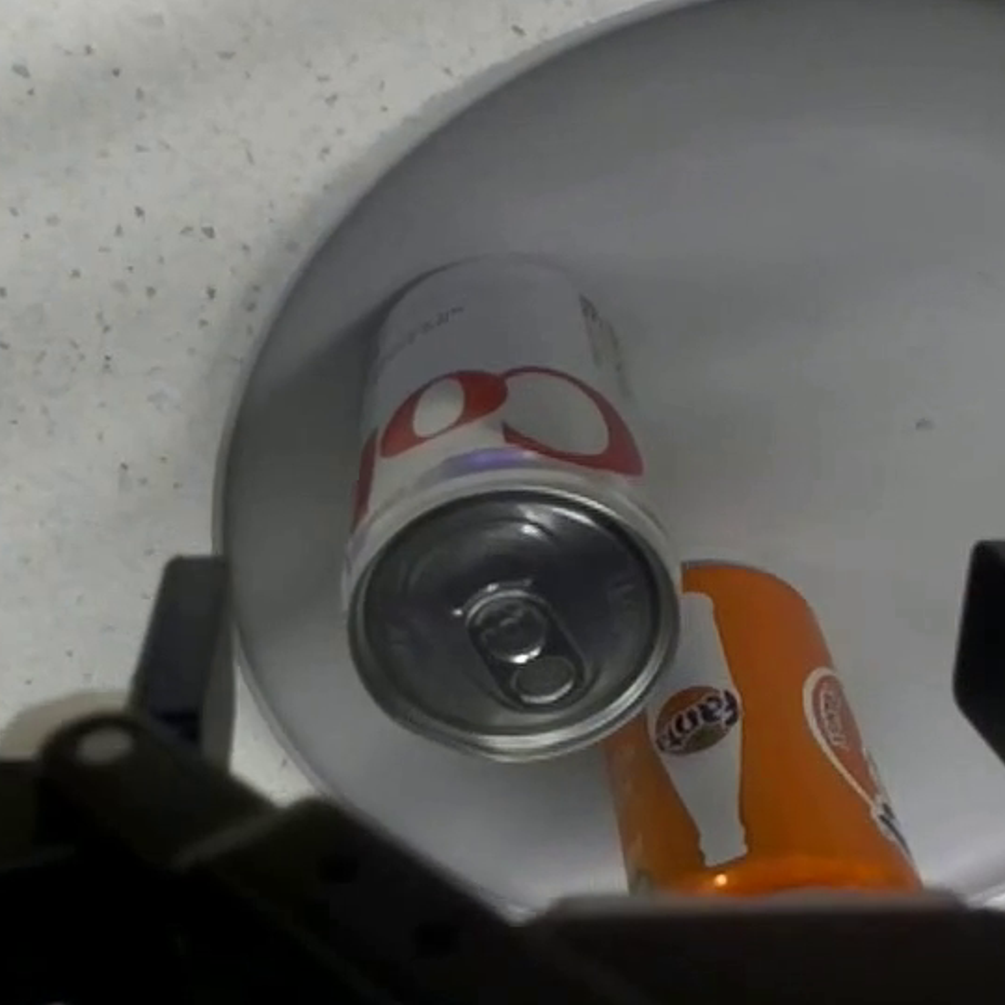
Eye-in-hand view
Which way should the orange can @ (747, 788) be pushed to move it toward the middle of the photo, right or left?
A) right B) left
B

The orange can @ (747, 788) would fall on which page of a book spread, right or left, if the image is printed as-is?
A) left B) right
B

